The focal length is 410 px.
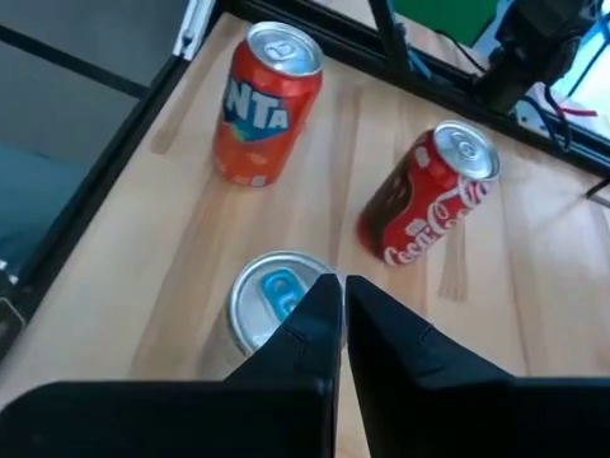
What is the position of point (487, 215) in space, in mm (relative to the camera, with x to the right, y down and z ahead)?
(200, -15, 448)

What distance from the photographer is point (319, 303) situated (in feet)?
0.28

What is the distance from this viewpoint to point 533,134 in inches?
21.35

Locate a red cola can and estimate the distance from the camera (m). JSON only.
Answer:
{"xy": [435, 191], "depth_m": 0.283}

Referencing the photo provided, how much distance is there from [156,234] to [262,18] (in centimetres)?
31.8

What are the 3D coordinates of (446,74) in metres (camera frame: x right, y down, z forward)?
(0.191, -0.208, 0.547)

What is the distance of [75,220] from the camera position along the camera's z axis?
0.962ft

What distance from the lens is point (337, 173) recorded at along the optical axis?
15.94 inches

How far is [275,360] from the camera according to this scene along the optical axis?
63mm

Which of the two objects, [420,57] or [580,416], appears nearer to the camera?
[580,416]

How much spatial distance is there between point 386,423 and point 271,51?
0.25 metres

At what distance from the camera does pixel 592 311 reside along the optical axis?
0.42 metres

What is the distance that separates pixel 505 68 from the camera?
0.50 m

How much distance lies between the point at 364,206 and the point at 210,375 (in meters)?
0.21

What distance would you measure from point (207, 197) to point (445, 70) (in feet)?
1.27

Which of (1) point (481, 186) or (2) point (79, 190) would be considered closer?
(1) point (481, 186)

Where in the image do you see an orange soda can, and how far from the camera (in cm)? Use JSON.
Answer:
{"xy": [264, 102], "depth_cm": 27.7}

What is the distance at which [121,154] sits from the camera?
33.5cm

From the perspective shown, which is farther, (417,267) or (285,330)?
(417,267)
